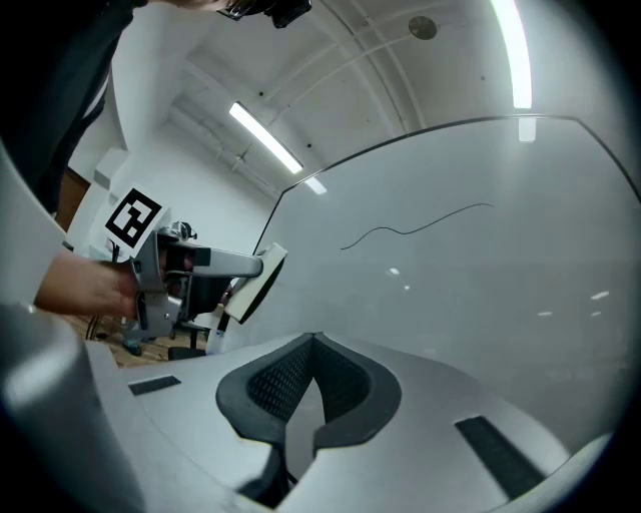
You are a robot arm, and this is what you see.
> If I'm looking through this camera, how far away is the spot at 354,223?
about 337 mm
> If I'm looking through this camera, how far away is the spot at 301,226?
about 487 mm
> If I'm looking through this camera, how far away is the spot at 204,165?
about 2164 mm
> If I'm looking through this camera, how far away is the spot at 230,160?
about 2378 mm
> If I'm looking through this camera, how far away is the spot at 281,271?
about 445 mm
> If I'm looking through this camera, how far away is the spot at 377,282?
about 241 mm
